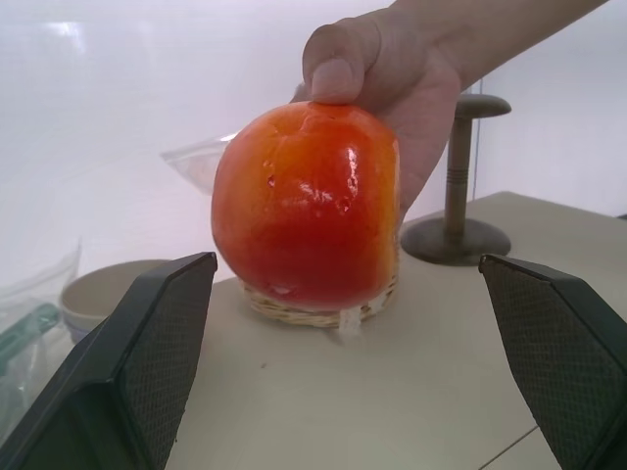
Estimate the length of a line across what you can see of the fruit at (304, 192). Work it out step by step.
True span: about 6.1 cm
Edges: (300, 305), (309, 103)
Apparent span = sqrt((309 - 300)^2 + (305 - 103)^2) = 202 px
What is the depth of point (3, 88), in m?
0.438
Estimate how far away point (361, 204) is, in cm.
10.1
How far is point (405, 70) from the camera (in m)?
0.180
